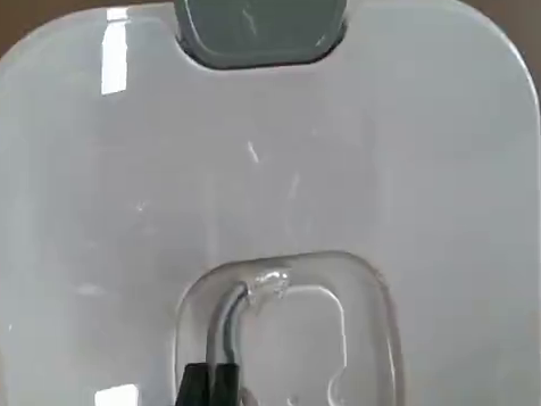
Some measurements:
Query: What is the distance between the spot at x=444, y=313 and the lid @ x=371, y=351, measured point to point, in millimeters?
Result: 36 mm.
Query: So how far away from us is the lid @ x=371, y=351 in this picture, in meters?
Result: 0.192 m.
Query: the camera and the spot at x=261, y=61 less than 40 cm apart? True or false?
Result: True.
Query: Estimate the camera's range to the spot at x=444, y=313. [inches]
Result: 7.6 in.
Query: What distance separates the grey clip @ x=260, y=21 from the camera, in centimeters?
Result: 16.9 cm.
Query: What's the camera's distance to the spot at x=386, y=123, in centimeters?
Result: 18.4 cm.
